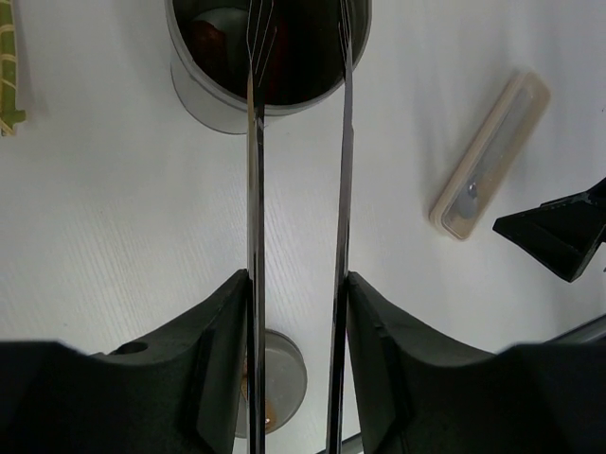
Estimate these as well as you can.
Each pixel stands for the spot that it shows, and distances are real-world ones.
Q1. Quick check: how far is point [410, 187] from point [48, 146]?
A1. Around 33.5 centimeters.

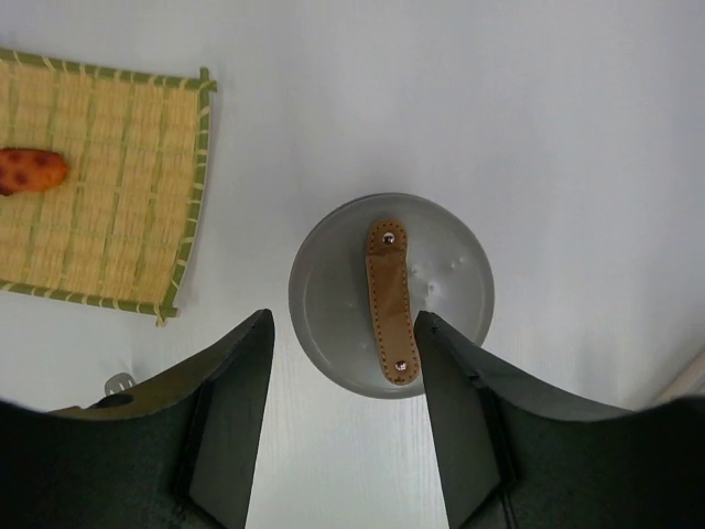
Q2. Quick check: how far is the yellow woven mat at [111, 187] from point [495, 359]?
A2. Around 39.0 centimeters.

